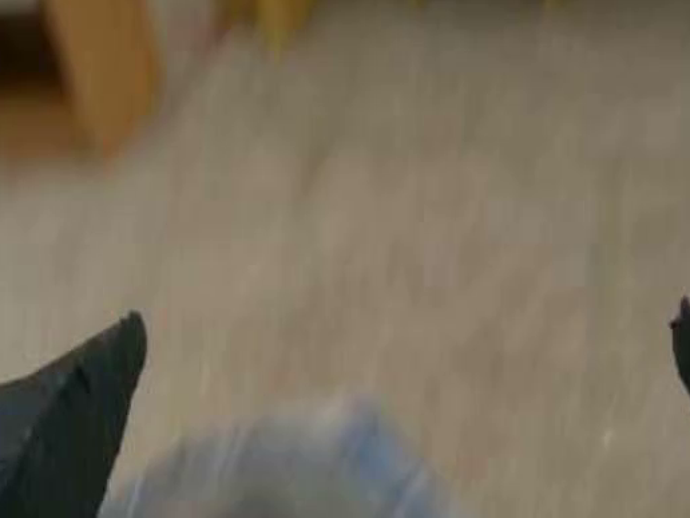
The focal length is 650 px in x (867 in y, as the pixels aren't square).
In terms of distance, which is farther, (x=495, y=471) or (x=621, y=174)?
(x=621, y=174)

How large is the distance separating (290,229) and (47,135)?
625 millimetres

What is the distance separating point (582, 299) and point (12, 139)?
1.210 m

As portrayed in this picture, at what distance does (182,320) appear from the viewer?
1.074m

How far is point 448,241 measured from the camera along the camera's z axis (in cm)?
110.1

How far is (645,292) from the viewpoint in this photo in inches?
37.52

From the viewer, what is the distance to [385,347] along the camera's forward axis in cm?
95.9

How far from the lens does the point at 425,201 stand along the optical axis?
1187mm

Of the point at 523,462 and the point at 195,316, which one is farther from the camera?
the point at 195,316

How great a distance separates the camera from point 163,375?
3.252 ft

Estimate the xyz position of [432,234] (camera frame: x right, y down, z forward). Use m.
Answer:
(0.148, -0.029, 1.119)

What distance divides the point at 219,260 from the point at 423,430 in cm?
48.2

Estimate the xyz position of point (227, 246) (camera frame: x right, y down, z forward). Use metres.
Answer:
(-0.209, -0.014, 1.187)

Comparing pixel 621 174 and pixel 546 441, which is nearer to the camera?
pixel 546 441

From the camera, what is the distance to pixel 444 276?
1.044 m

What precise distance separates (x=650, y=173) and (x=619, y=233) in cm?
15.1

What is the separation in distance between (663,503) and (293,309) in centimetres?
56.9

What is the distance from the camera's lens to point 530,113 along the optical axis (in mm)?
1335

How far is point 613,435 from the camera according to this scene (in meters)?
0.794

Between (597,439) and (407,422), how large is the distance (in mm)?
239

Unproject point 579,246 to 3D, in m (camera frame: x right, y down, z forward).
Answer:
(0.372, -0.013, 1.039)
